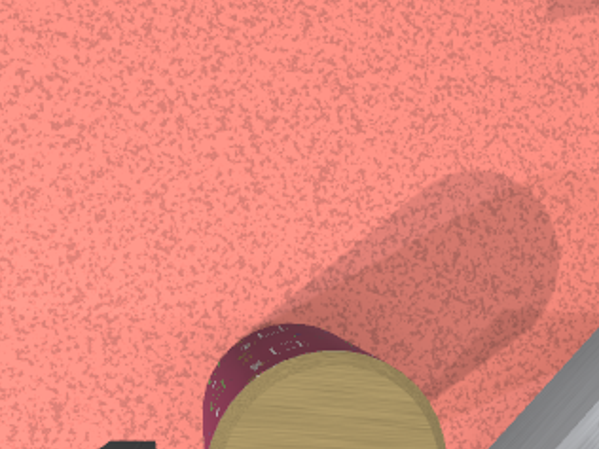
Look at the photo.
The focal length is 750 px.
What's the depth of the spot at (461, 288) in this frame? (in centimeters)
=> About 34.0 cm
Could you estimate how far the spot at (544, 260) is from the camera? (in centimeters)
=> About 34.6 cm
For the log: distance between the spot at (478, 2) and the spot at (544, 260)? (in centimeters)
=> About 12.2 cm
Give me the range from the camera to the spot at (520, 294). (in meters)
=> About 0.344 m
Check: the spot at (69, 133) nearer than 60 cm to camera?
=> Yes
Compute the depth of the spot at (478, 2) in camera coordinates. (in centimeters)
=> About 34.7 cm
